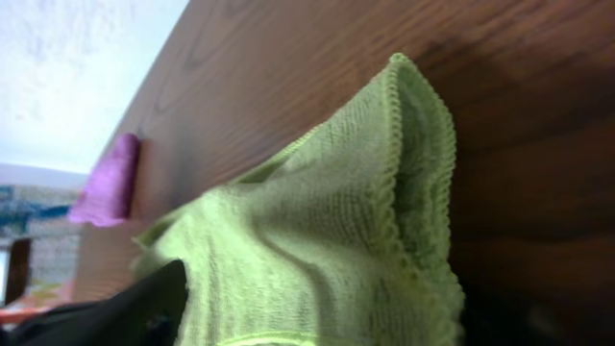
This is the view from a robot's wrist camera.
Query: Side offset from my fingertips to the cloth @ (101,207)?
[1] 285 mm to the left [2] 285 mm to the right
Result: [1] 285 mm to the left
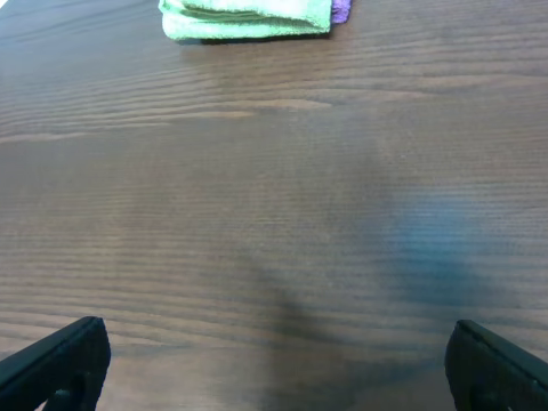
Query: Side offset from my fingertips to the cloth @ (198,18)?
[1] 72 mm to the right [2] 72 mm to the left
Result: [2] 72 mm to the left
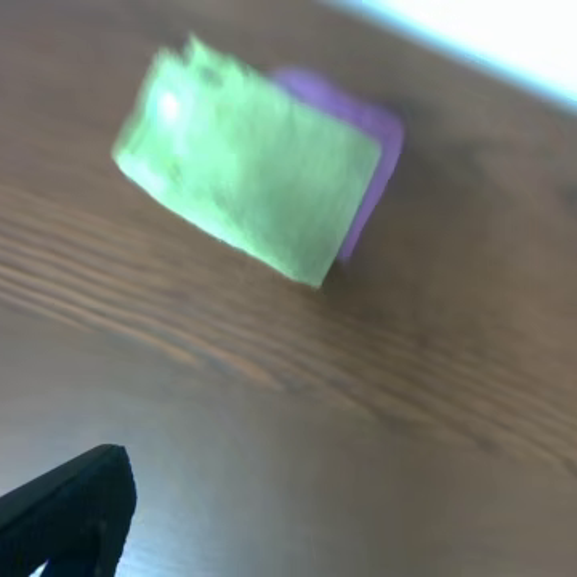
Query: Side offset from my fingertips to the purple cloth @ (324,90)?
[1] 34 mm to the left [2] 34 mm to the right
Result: [1] 34 mm to the left
